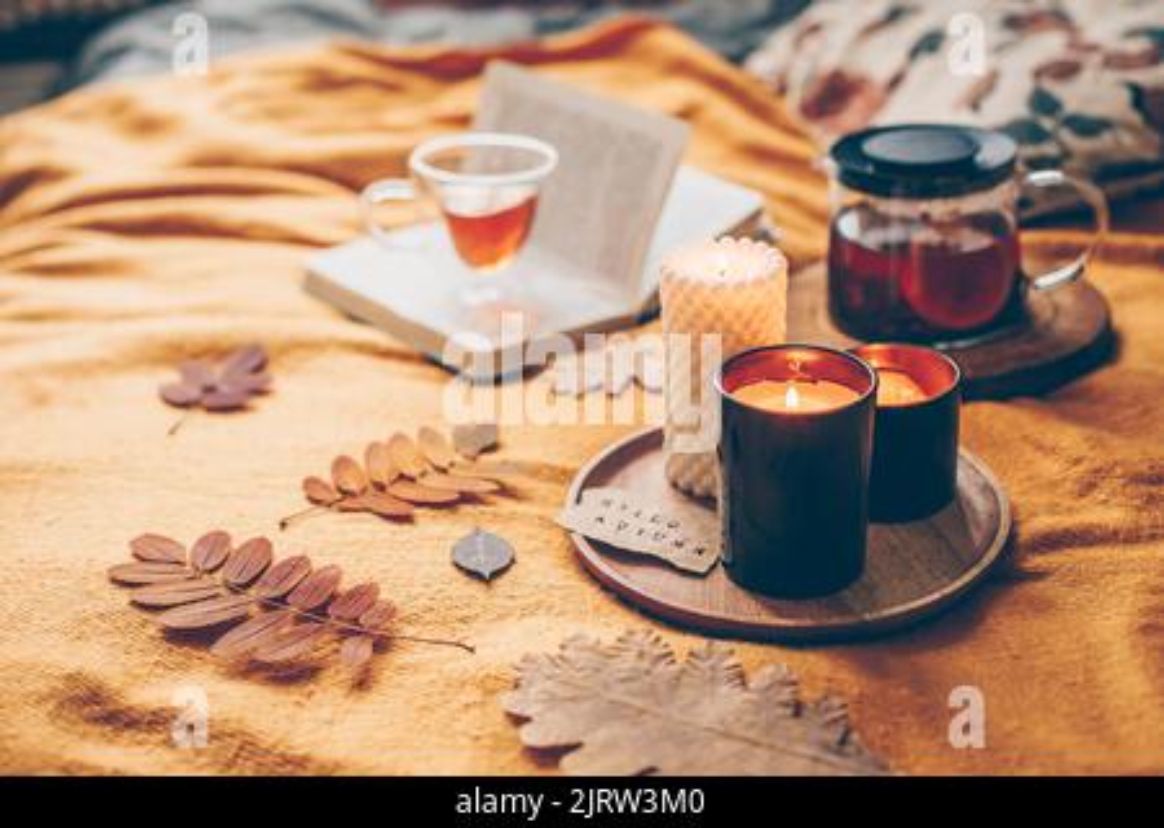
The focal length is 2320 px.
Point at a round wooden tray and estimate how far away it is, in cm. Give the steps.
Location: (854, 611)
Edges: (575, 544), (989, 565)
Span in pixels = sqrt((989 - 575)^2 + (565 - 544)^2) = 415 px
True span: about 20.9 cm
Depth = focal length * true span / span in pixels = 2320 * 20.9 / 415 = 116.8 cm
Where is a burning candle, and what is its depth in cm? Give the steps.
Location: (710, 335)
Edges: (676, 487), (738, 239)
Span in pixels = sqrt((738 - 676)^2 + (487 - 239)^2) = 256 px
True span: about 13.3 cm
Depth = focal length * true span / span in pixels = 2320 * 13.3 / 256 = 120.5 cm
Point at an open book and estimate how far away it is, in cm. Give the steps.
Location: (565, 241)
Edges: (342, 309), (735, 185)
Span in pixels = sqrt((735 - 342)^2 + (309 - 185)^2) = 412 px
True span: about 26.6 cm
Depth = focal length * true span / span in pixels = 2320 * 26.6 / 412 = 149.8 cm
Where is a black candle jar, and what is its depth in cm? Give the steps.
Location: (795, 474)
Edges: (792, 596), (797, 345)
Span in pixels = sqrt((797 - 792)^2 + (596 - 345)^2) = 251 px
True span: about 12.2 cm
Depth = focal length * true span / span in pixels = 2320 * 12.2 / 251 = 112.8 cm
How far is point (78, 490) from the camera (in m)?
1.296
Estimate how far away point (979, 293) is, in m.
1.358
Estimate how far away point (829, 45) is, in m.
1.780
